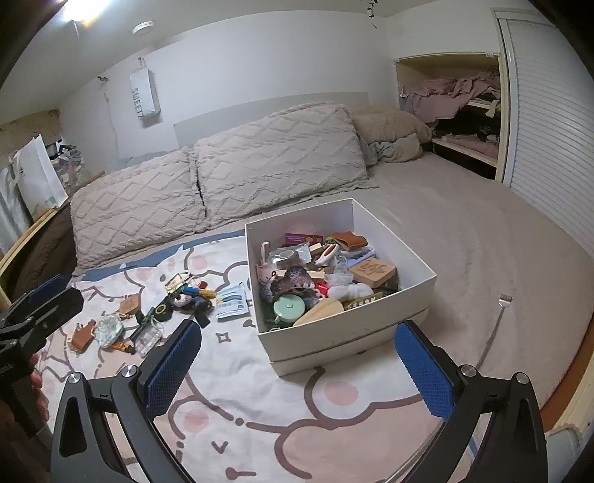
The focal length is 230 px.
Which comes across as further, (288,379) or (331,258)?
(331,258)

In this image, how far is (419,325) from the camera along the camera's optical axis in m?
0.346

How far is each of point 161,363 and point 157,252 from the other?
71.2 cm

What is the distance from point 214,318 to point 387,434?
0.368m

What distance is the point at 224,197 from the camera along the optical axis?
2.612 ft

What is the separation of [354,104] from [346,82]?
151mm

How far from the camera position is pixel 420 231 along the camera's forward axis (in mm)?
565

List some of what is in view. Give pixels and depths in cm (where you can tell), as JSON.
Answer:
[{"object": "patterned cloth", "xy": [245, 401], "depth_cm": 28.3}, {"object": "white box", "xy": [334, 336], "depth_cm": 29.0}, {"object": "dark plush toy", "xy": [189, 299], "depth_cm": 42.6}, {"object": "small patterned pouch", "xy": [110, 325], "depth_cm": 41.0}, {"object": "blue-and-white packet", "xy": [232, 301], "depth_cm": 45.2}, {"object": "thin metal back scratcher", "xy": [498, 319]}]

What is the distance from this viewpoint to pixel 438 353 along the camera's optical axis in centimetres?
7.3

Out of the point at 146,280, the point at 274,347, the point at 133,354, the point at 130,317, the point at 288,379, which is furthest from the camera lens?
the point at 146,280

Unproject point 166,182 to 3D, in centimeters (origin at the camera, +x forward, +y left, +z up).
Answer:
(75.0, 51.5, 28.3)

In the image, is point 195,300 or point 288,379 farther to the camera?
point 195,300

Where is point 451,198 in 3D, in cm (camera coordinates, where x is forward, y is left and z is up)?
(67.1, -54.4, 20.4)

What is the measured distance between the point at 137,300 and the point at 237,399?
404mm

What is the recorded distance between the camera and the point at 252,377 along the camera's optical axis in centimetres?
32.1

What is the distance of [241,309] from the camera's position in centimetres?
43.3

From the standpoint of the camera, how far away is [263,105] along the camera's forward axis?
105.1 centimetres

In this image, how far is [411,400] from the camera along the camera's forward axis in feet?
0.776
